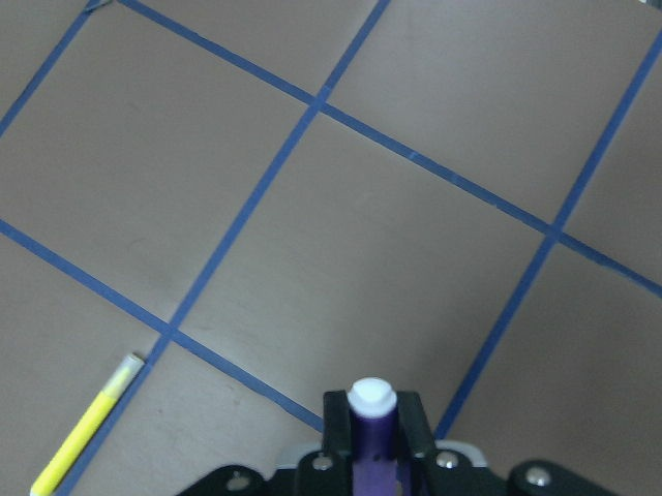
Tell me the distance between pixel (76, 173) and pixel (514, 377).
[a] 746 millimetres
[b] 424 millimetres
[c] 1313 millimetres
[b]
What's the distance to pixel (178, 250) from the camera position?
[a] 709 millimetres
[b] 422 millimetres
[b]
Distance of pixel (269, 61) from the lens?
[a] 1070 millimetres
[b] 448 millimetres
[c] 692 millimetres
[b]
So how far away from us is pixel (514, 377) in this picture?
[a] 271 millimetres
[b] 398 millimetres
[b]
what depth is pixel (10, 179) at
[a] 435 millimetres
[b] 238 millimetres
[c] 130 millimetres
[a]
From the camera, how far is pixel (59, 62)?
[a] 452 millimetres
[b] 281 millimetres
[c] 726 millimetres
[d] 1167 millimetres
[a]
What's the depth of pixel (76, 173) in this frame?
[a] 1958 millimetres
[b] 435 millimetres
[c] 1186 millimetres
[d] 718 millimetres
[b]
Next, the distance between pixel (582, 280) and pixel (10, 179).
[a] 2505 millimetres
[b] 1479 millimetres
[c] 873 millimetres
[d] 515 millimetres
[d]
